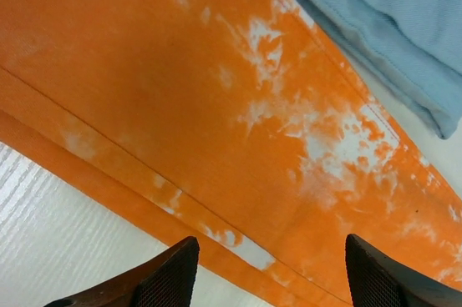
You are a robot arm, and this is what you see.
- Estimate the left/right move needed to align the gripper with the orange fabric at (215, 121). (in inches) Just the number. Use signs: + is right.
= -1.3
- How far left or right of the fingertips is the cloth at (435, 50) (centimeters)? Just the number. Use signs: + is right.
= 12.8
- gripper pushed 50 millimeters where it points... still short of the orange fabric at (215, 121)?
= Yes.
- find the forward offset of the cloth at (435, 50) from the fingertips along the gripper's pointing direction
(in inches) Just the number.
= 6.6
